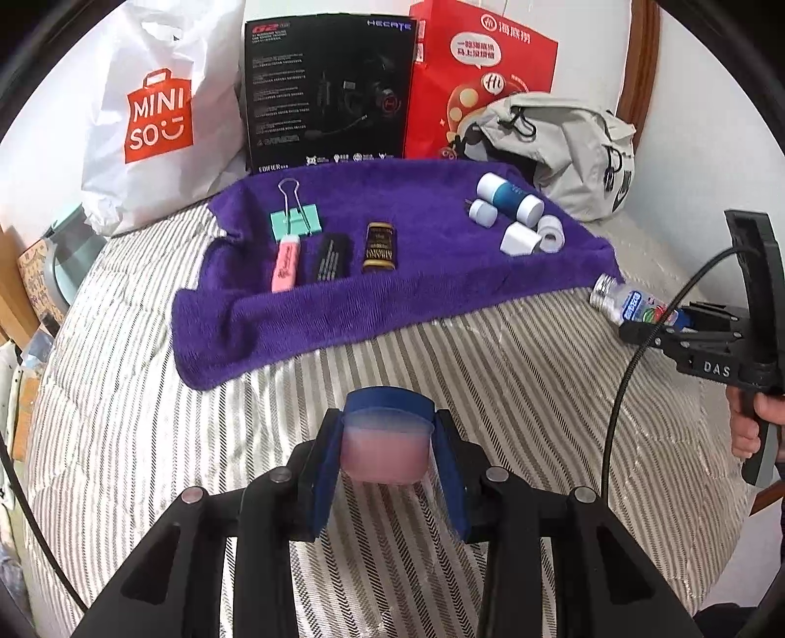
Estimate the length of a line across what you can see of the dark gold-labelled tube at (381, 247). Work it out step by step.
Real span ≈ 2.3 cm
Opposite edges: (365, 247), (395, 247)
Apparent span = 395 - 365 = 30 px
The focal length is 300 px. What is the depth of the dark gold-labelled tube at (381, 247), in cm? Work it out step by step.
Distance = focal length * real span / apparent span = 300 * 2.3 / 30 = 23.0 cm
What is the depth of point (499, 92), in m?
0.29
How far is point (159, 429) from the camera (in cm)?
13.4
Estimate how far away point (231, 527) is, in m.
0.06
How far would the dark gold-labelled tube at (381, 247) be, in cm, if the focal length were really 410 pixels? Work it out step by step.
Distance = focal length * real span / apparent span = 410 * 2.3 / 30 = 31.4 cm
